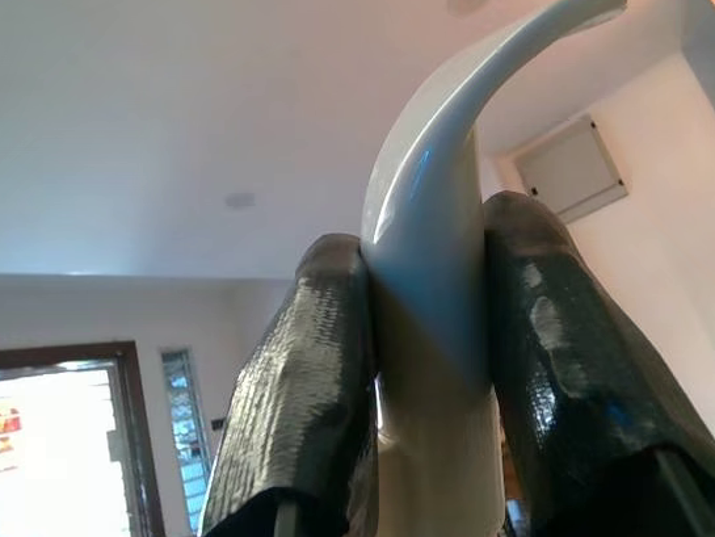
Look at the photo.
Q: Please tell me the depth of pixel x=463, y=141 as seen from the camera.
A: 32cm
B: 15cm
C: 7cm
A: C
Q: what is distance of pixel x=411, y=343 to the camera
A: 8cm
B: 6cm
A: A
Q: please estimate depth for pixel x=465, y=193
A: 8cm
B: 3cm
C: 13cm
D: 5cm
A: A
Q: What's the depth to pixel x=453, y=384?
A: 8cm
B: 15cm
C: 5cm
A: A
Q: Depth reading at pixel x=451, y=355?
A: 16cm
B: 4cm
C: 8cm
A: C
